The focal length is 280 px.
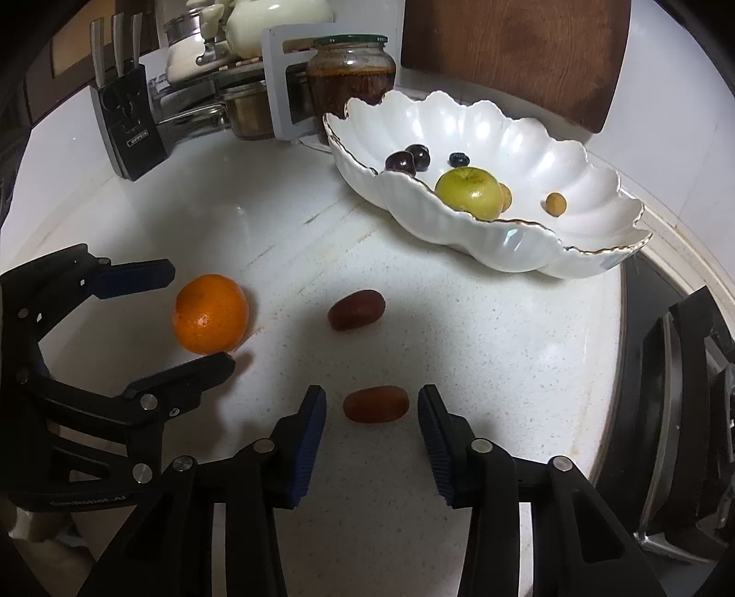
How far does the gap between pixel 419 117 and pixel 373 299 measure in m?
0.248

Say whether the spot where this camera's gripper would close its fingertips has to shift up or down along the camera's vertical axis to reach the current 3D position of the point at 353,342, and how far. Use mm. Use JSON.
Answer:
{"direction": "up", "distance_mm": 22}

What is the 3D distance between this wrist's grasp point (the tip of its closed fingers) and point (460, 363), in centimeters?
5.2

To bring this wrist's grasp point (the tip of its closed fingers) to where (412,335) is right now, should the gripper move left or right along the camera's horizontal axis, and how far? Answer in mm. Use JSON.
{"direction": "right", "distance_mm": 22}

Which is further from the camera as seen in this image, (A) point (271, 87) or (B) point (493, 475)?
(A) point (271, 87)

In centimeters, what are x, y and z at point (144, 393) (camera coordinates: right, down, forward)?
(-8.2, 2.8, 7.5)

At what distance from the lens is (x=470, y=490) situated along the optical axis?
6.2 centimetres

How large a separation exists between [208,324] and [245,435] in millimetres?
58

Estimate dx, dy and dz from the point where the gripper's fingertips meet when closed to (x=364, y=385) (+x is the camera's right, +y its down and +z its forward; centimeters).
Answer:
(-0.4, -0.1, 1.0)

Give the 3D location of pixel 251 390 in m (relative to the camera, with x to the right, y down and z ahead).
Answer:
(-0.063, 0.039, 0.136)

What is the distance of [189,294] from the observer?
0.128 m

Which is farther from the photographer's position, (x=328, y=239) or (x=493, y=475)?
(x=328, y=239)

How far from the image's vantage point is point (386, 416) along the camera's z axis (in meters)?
0.121

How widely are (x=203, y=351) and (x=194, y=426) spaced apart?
0.137ft

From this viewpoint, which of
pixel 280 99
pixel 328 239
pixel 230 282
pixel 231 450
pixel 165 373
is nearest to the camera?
pixel 165 373

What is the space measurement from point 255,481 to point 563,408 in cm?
15.6

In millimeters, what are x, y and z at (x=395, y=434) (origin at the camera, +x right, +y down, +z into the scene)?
(11, 56, 126)

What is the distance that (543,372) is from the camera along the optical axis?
0.466ft

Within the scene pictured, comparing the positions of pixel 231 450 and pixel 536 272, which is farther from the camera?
pixel 536 272

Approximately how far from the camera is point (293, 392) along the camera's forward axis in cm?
13.6

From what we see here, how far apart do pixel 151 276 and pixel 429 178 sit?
23.7cm

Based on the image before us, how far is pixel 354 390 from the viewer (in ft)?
0.453

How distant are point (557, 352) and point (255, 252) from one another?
0.219m

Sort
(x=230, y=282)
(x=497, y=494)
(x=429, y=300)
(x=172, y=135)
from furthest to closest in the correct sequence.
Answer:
(x=172, y=135)
(x=429, y=300)
(x=230, y=282)
(x=497, y=494)

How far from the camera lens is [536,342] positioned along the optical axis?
15.3cm

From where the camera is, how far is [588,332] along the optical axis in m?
0.157

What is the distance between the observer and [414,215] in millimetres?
143
